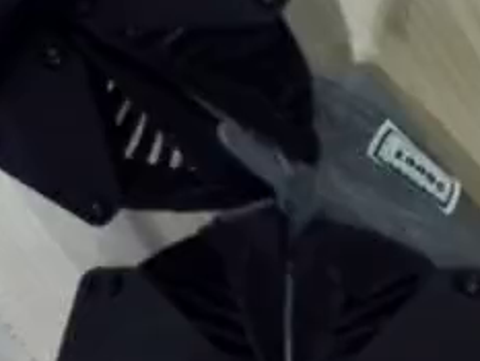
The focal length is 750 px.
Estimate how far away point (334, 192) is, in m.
0.241
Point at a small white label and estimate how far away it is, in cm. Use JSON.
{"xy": [394, 151], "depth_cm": 25.7}
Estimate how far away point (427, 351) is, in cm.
14.4
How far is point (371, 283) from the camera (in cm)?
16.9
